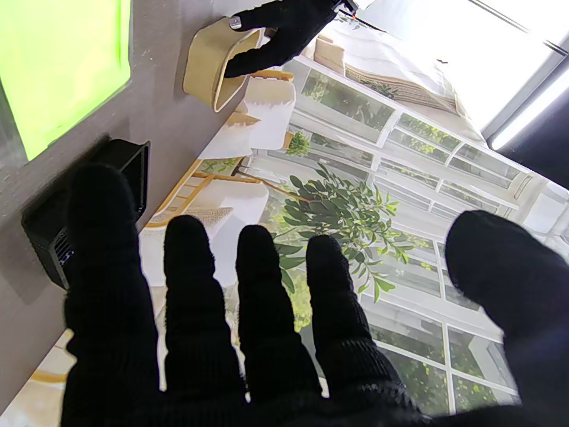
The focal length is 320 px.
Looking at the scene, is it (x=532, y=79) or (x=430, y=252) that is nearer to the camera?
(x=430, y=252)

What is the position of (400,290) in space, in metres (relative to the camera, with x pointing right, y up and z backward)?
(0.224, -0.151, -0.648)

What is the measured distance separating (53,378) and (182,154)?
1.378 ft

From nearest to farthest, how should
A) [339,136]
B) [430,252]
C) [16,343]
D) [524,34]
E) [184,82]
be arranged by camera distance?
[16,343]
[184,82]
[430,252]
[339,136]
[524,34]

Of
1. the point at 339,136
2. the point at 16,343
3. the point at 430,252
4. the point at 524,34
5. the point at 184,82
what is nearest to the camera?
the point at 16,343

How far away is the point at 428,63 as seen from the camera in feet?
7.211

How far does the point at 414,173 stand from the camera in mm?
952

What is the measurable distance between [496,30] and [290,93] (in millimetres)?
2185

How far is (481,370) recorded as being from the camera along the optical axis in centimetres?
59.7

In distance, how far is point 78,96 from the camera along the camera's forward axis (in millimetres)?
236

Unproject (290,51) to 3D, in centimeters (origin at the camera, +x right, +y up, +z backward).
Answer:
(0.8, 21.9, -43.8)

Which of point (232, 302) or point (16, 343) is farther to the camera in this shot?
point (232, 302)

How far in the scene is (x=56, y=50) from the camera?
0.195m

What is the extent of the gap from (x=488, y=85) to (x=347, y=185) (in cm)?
232.0

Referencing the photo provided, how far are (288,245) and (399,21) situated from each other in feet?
7.737

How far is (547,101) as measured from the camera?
2.215 metres

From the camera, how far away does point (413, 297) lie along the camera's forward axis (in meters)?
0.647

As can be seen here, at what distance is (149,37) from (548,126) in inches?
109.29

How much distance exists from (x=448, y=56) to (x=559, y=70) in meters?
0.689

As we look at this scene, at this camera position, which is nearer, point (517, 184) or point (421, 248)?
point (421, 248)

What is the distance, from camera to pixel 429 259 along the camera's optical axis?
0.736m

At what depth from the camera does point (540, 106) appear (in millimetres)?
2239

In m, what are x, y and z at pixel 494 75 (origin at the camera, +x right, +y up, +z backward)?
(1.531, 1.014, -2.440)
